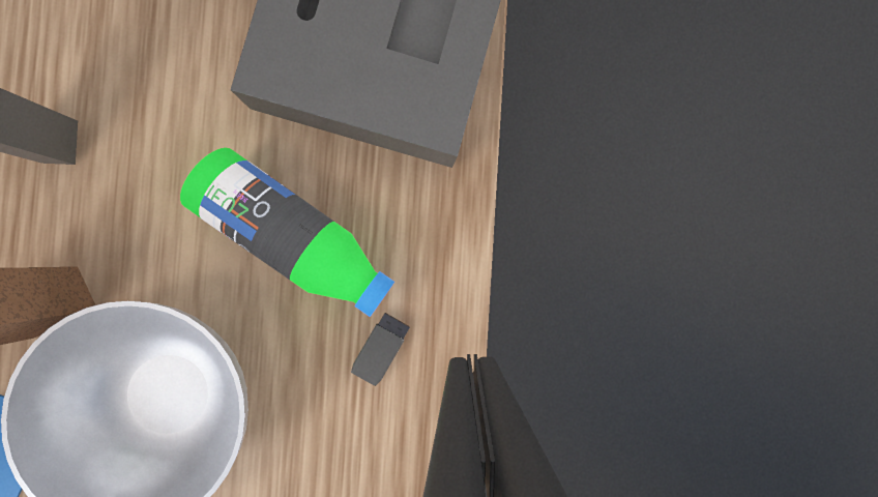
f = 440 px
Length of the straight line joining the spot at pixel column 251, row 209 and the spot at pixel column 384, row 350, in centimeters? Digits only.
13.5

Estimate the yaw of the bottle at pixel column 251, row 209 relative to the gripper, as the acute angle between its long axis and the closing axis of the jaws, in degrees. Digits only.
37

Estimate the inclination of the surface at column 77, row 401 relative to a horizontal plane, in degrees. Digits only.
47

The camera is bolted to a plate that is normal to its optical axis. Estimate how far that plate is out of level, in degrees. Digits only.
4

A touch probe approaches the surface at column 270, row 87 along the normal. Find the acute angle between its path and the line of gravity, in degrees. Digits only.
0

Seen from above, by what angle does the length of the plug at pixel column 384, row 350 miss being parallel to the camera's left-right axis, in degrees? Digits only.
60

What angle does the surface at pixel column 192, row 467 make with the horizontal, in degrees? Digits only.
47

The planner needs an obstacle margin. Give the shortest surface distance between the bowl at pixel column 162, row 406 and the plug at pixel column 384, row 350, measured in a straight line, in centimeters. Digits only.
7.0

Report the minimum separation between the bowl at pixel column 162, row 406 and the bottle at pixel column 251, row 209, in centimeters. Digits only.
5.3

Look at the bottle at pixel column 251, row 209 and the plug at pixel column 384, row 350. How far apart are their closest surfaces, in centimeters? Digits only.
0.9

